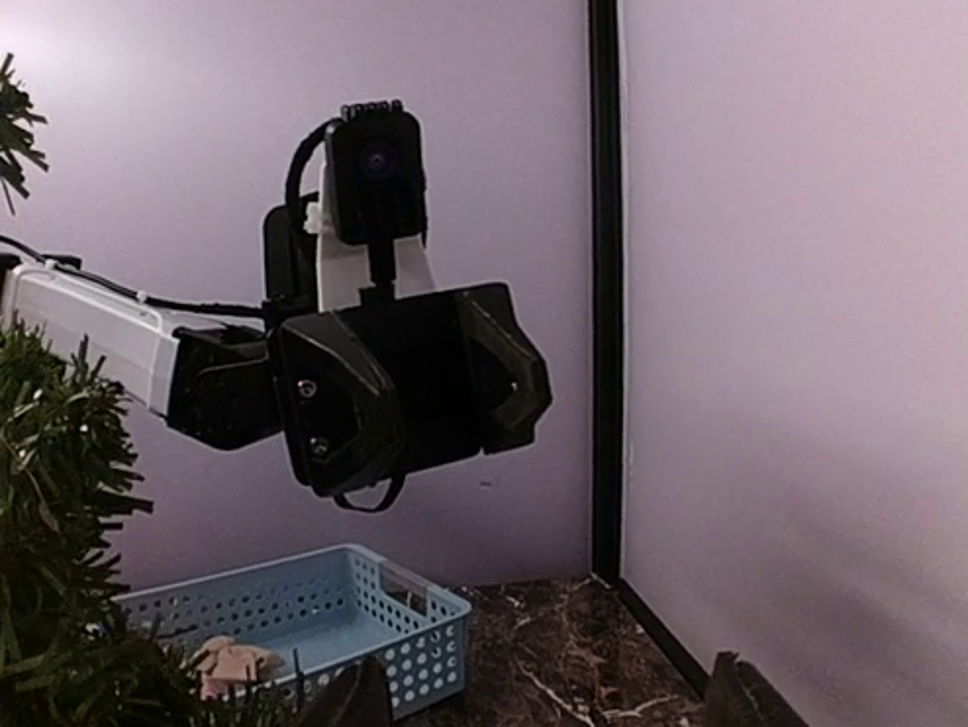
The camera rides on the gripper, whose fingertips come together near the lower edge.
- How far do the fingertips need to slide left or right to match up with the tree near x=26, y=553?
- Left 3.3 inches
